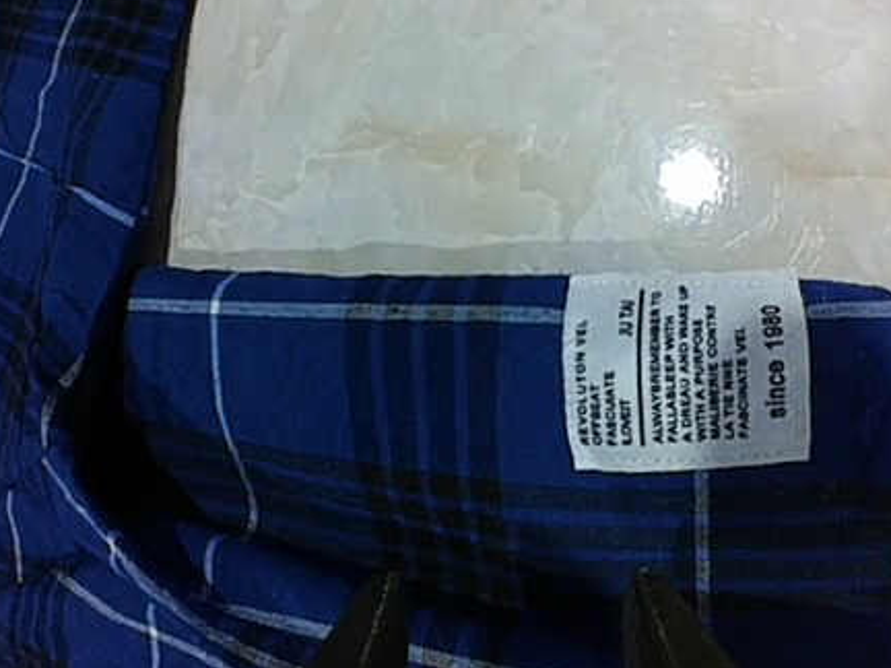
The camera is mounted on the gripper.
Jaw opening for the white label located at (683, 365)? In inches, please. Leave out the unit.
1.9
